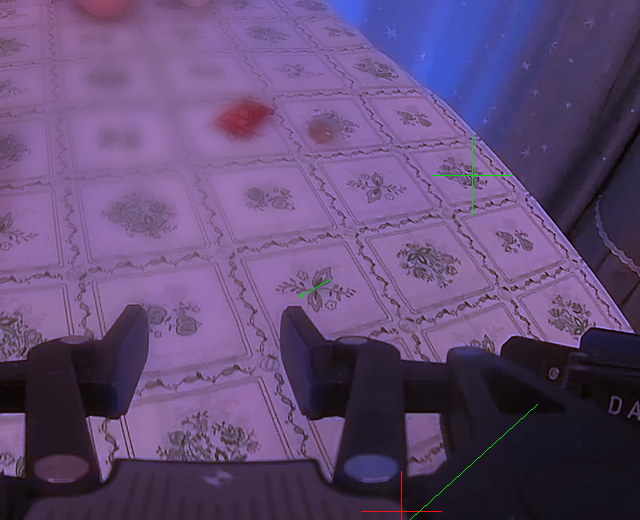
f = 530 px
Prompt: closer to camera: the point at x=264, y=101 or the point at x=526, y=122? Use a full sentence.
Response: For the point at x=264, y=101 versus the point at x=526, y=122, closer to the camera is the point at x=264, y=101.

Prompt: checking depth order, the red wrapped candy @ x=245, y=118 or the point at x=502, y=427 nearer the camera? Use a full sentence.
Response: When the red wrapped candy @ x=245, y=118 and the point at x=502, y=427 are compared by distance to the camera, the closer is the point at x=502, y=427.

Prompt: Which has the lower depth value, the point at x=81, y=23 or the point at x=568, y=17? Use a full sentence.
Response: Looking at the point at x=81, y=23 and the point at x=568, y=17, what sits nearer the lens is the point at x=81, y=23.

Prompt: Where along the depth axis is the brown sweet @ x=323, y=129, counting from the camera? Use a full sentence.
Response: In camera coordinates, the brown sweet @ x=323, y=129 has a depth of 18.4 inches.

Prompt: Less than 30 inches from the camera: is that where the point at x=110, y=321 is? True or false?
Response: true

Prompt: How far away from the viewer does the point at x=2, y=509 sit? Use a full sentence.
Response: The range from the camera to the point at x=2, y=509 is 1.9 inches.

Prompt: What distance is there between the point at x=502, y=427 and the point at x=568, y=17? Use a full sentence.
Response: Going straight from the point at x=502, y=427 to the point at x=568, y=17 covers 48.0 inches.

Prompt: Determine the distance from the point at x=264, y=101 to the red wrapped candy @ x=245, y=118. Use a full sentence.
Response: The point at x=264, y=101 and the red wrapped candy @ x=245, y=118 sit about 2.0 inches from each other.

